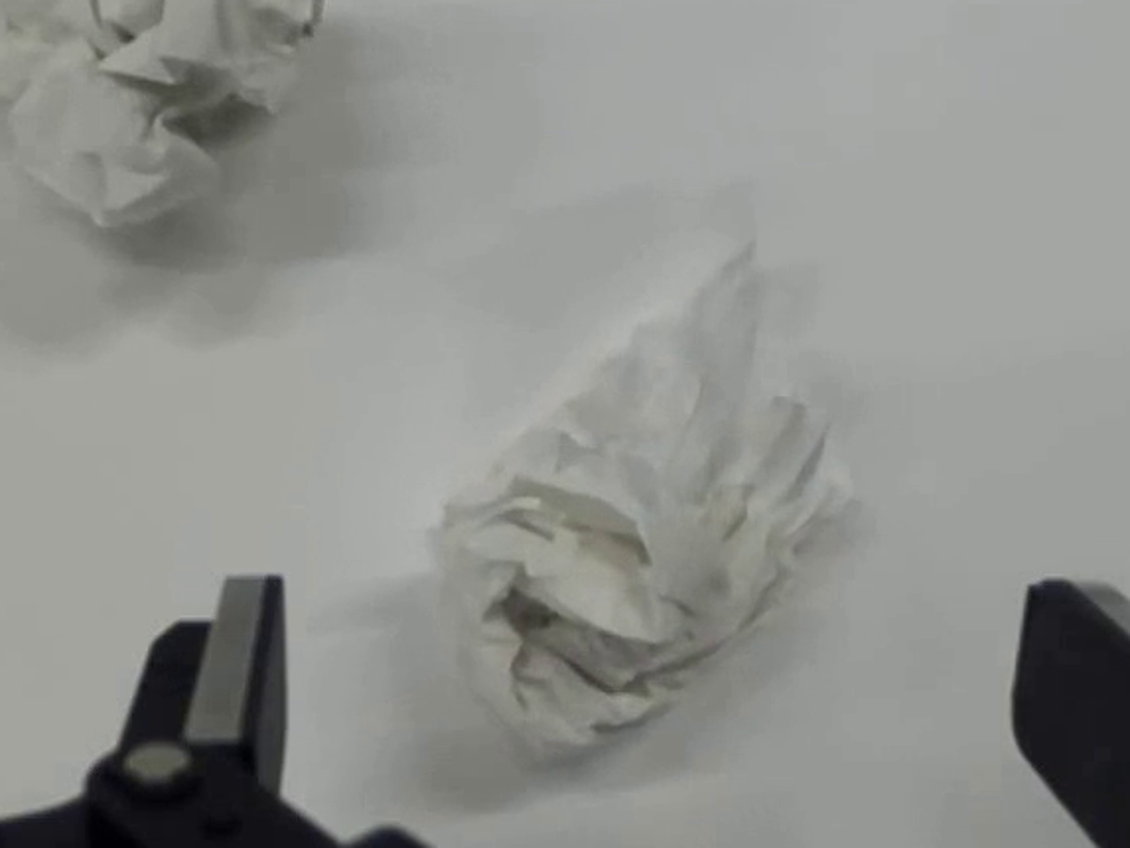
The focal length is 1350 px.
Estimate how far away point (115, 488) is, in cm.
20.7
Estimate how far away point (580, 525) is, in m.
0.179
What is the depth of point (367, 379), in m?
0.207
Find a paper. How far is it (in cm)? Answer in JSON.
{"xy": [125, 30], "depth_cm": 16.6}
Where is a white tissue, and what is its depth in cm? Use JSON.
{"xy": [624, 537], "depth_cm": 17.7}
